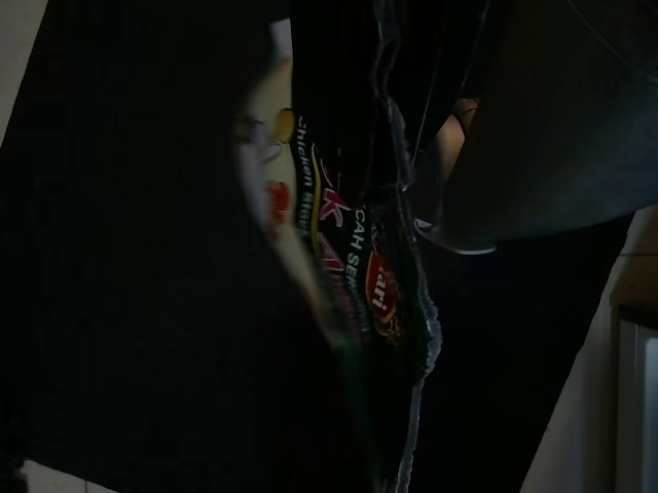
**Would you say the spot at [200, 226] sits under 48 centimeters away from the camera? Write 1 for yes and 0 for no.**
0

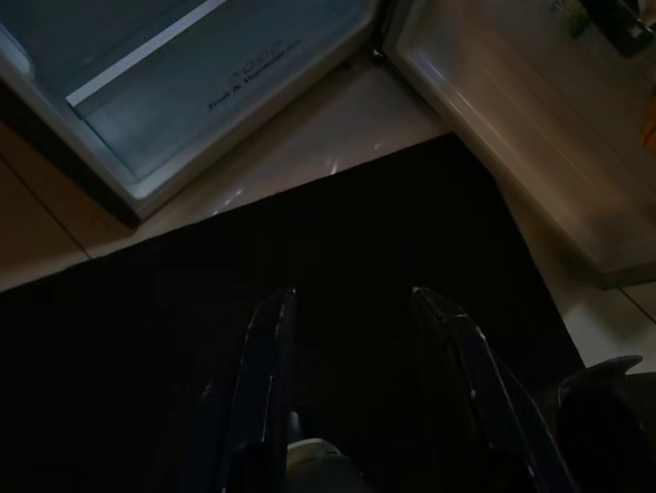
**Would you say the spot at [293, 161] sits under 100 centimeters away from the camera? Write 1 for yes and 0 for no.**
1

